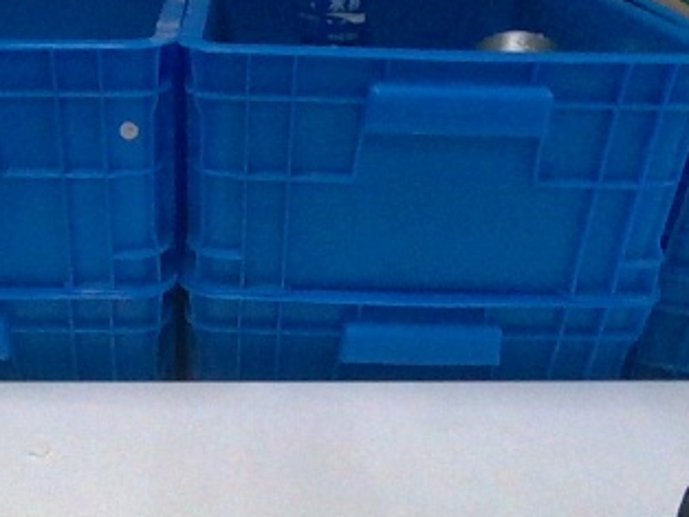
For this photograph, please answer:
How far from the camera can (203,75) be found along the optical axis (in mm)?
507

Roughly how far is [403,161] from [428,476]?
184 mm

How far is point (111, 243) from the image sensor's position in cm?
53.7

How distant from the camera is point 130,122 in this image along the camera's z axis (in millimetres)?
508

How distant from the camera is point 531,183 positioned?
558 millimetres

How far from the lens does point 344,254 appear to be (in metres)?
0.57

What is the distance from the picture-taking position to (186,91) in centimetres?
52.3

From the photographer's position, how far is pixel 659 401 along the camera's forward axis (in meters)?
0.59

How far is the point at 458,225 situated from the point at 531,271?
0.197ft

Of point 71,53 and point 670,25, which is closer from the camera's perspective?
point 71,53

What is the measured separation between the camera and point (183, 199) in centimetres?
57.0

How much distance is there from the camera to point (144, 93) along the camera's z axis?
50.0 cm

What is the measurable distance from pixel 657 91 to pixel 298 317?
24.8cm

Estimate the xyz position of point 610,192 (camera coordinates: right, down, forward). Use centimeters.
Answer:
(15.9, -3.9, 57.0)

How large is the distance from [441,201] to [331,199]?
66 mm

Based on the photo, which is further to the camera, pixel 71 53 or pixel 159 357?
pixel 159 357

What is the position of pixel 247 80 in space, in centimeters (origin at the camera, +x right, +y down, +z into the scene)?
(-5.5, -10.0, 50.7)

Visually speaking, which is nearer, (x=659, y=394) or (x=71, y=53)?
(x=71, y=53)

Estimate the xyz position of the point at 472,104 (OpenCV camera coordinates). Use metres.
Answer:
(0.069, -0.085, 0.516)

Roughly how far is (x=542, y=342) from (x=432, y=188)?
13.8 centimetres

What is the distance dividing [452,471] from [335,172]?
0.614 ft
